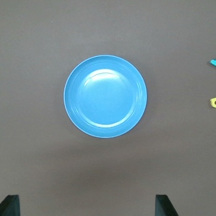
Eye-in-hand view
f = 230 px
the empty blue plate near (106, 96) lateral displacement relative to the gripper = right 19 millimetres
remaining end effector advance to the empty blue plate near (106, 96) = 409 millimetres
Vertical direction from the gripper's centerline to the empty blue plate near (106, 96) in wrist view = up
